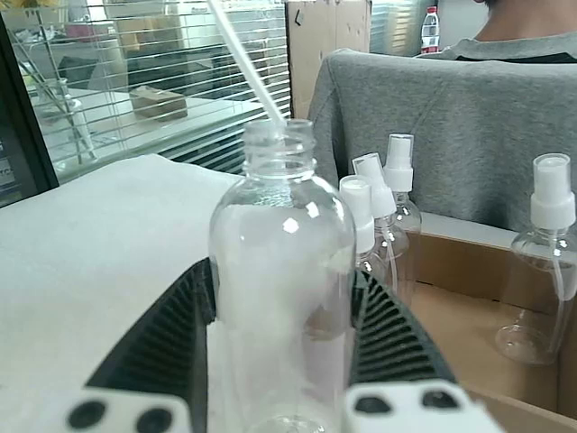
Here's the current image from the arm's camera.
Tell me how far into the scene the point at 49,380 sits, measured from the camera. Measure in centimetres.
28 cm

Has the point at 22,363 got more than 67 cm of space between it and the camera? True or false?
false

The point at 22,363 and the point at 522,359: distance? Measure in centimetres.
37 cm

